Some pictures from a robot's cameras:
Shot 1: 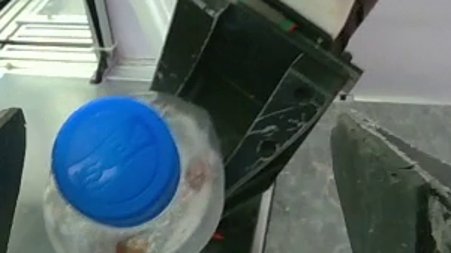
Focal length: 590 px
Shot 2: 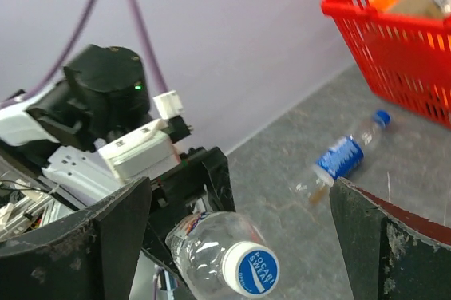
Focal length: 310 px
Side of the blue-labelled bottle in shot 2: right.
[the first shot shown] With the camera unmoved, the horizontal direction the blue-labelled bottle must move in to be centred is right.
